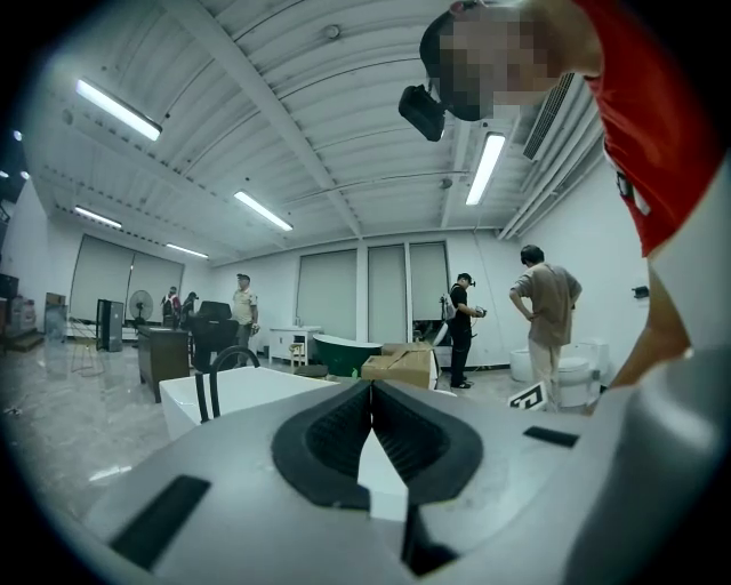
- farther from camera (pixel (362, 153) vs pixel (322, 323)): pixel (322, 323)
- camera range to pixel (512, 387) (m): 1.81
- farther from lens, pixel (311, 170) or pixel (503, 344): pixel (503, 344)
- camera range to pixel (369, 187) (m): 2.48
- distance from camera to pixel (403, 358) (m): 1.83
